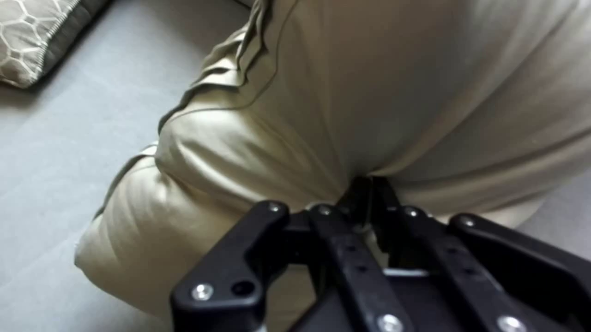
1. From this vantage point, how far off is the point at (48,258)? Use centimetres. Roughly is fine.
~42cm
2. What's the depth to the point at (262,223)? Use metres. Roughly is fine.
~0.11m
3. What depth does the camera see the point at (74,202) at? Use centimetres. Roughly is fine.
~46cm
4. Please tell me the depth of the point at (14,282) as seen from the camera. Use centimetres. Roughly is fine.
~41cm
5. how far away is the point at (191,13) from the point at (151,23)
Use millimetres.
~78mm
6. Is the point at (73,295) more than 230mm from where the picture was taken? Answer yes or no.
yes
